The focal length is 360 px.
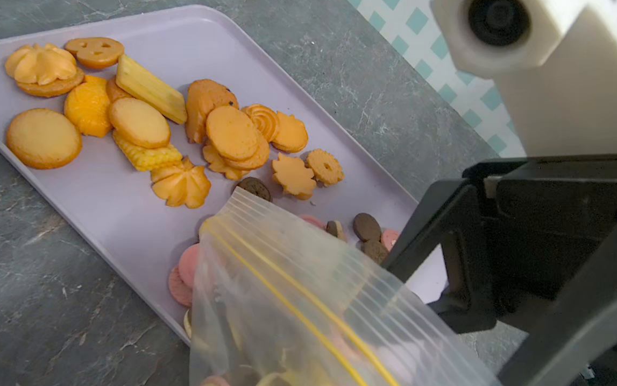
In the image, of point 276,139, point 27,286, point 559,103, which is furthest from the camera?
point 276,139

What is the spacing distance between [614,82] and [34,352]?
26.0 cm

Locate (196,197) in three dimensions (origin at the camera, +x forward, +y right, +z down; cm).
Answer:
(26.3, -8.2, 0.4)

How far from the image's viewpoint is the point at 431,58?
674 mm

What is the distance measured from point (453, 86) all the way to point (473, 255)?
1.874 ft

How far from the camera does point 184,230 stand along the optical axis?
0.817ft

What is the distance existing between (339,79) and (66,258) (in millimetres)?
387

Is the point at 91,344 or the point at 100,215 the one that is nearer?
the point at 91,344

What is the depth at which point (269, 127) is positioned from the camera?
0.327 meters

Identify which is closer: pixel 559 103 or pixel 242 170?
pixel 559 103

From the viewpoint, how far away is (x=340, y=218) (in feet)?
1.107

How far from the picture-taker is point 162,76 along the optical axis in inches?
12.87

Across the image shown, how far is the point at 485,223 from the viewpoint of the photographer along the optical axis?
16.2cm

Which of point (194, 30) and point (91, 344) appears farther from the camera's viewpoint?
point (194, 30)

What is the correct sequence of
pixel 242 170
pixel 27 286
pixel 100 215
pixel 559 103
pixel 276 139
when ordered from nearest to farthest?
pixel 559 103 → pixel 27 286 → pixel 100 215 → pixel 242 170 → pixel 276 139

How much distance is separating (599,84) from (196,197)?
0.742 feet

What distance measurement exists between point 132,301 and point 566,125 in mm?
225

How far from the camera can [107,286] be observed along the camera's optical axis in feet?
0.672

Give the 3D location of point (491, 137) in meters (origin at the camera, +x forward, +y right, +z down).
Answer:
(0.657, 0.316, -0.087)

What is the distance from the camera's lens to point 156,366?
19.3cm

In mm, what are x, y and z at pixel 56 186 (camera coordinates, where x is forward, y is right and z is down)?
(222, -159, -4)

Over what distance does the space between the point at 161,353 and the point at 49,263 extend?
8.0cm

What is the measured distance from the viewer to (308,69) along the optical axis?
0.470 metres
